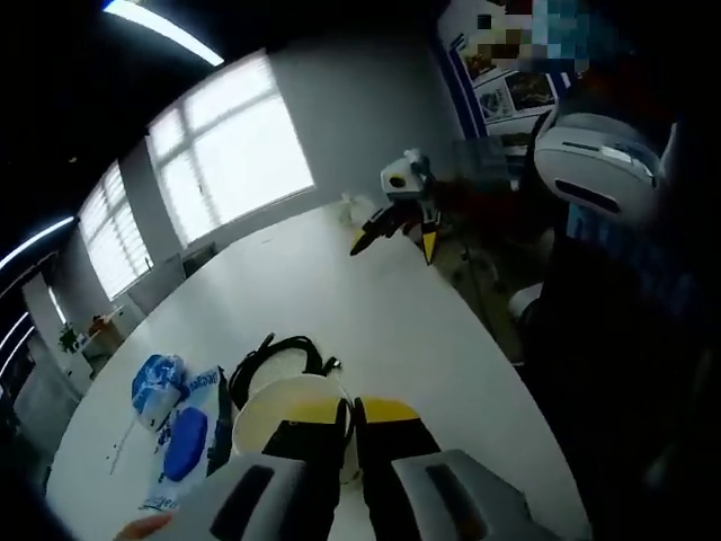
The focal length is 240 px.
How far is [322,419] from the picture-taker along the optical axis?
0.292ft

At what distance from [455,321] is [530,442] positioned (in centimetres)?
16.6

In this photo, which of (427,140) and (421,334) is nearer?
(421,334)

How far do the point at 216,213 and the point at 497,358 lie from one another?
2731mm

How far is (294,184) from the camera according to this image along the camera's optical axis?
212.7 cm

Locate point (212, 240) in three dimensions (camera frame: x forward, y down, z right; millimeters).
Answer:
(2286, -509, -1602)

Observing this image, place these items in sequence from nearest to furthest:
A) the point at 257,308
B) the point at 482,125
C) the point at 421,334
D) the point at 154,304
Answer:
the point at 421,334 → the point at 257,308 → the point at 154,304 → the point at 482,125

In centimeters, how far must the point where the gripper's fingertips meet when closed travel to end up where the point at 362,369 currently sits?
12.8

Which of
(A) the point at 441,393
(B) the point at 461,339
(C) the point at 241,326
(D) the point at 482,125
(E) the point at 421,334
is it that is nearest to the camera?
(A) the point at 441,393

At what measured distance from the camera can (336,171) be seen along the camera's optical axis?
2.050m

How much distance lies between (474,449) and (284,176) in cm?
242.0

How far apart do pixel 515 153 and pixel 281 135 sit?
6.656 ft

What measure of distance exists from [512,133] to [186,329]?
2029mm

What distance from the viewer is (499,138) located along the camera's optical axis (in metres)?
1.166

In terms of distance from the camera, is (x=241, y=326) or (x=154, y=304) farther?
(x=154, y=304)

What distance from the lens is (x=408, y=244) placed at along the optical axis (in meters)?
0.510

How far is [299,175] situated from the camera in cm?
208.7

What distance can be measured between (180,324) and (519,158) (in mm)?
1996

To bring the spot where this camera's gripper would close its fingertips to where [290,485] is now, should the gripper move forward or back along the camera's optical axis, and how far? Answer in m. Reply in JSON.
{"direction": "back", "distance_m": 0.080}

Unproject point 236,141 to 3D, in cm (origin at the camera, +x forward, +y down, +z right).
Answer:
(186.5, -146.5, -121.3)

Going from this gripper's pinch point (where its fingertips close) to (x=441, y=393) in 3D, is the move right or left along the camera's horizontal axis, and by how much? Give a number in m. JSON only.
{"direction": "right", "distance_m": 0.078}

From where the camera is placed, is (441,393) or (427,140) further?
(427,140)

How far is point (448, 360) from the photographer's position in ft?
0.711

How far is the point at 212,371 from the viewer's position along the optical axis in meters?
0.266

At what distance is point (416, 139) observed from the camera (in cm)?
189.4

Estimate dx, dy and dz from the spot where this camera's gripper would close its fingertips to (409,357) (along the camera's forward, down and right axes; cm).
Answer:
(11.4, 2.4, 5.9)

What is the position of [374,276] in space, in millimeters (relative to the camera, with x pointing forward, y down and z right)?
(424, -17, 33)
